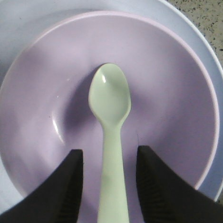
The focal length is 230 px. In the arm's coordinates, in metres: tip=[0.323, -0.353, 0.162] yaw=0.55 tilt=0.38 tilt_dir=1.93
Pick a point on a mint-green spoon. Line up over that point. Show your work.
Mint-green spoon: pixel (110, 102)
Spot straight below the gripper: (105, 150)
Gap right in the picture ~ 0.005 m
Gap up in the picture ~ 0.032 m
Picture right, in the arm's axes = (cos(yaw), sin(yaw)) = (cos(0.55), sin(0.55)) = (0.853, 0.523)
Picture up, in the arm's axes = (-sin(yaw), cos(yaw)) = (-0.523, 0.853)
Move = gap right * picture right + gap up * picture up = 0.005 * (0.853, 0.523) + 0.032 * (-0.523, 0.853) = (-0.012, 0.030) m
Goal = tip + move = (0.323, -0.353) + (-0.012, 0.030) = (0.311, -0.323) m
Distance to move = sqrt((-0.012)**2 + 0.030**2) = 0.032 m
Lined up before the move (within 0.02 m)? 0.032 >= 0.02, so no
